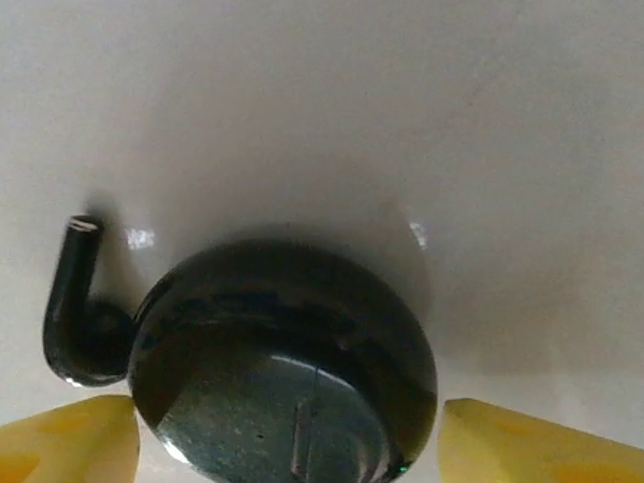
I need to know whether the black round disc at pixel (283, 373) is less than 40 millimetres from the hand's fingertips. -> Yes
